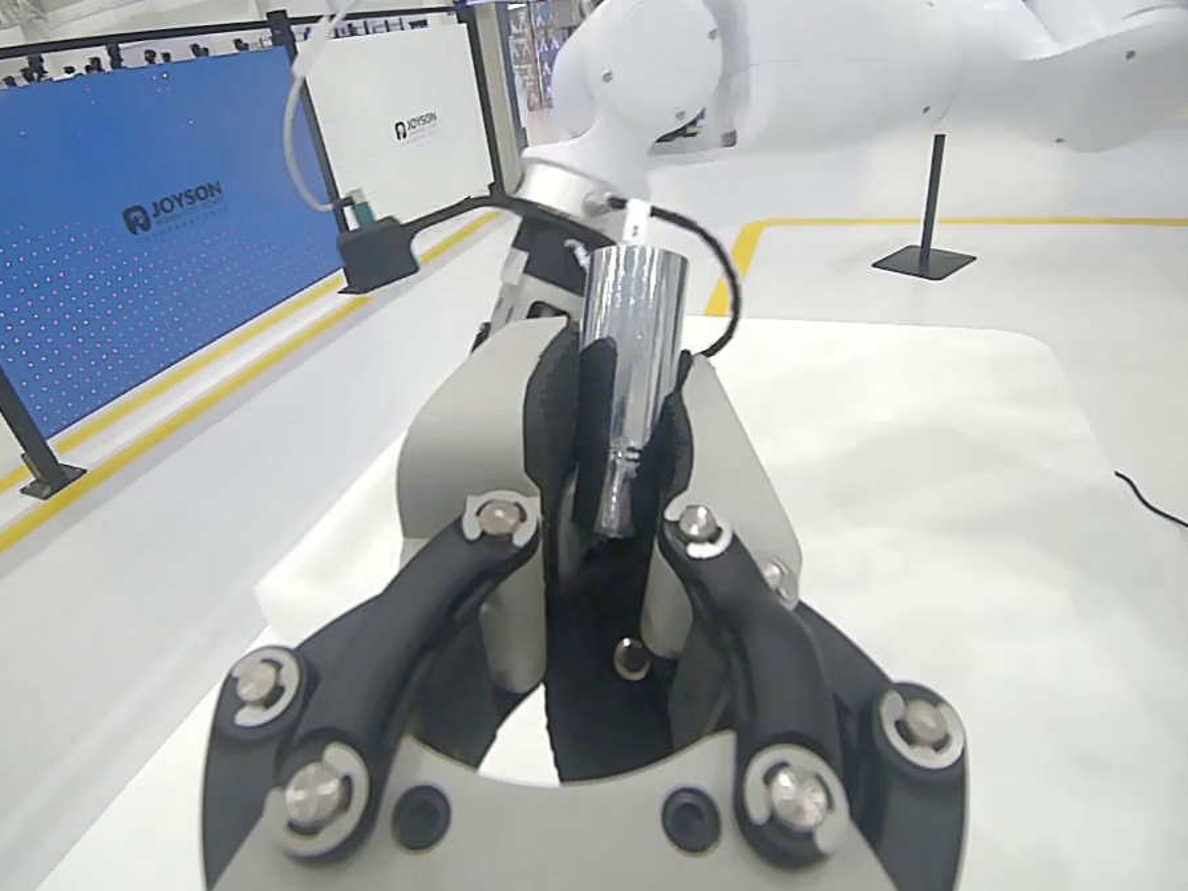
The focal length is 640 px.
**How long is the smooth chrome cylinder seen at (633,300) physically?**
5 centimeters

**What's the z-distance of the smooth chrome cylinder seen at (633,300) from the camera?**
12 centimeters

